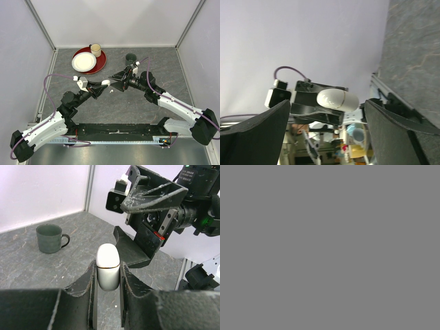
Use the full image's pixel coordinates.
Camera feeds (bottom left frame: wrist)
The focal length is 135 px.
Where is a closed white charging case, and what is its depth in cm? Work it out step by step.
Position in the image: (108, 257)
Edge pixels: (107, 243), (107, 291)
Span in pixels = 291 - 243 = 48 px
Real span ~ 4.5 cm
Depth = focal length * real span / span in pixels = 135 * 4.5 / 48 = 12.7 cm
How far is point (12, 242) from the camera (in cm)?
53.0
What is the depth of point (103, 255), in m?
0.124
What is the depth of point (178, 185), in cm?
15.4
